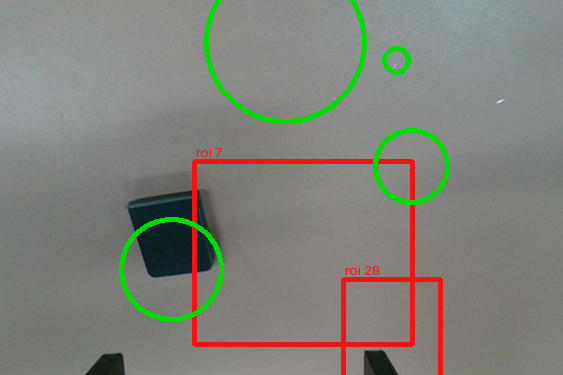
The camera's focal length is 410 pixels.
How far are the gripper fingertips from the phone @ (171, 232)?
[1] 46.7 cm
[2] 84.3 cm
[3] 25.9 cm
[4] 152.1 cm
[3]
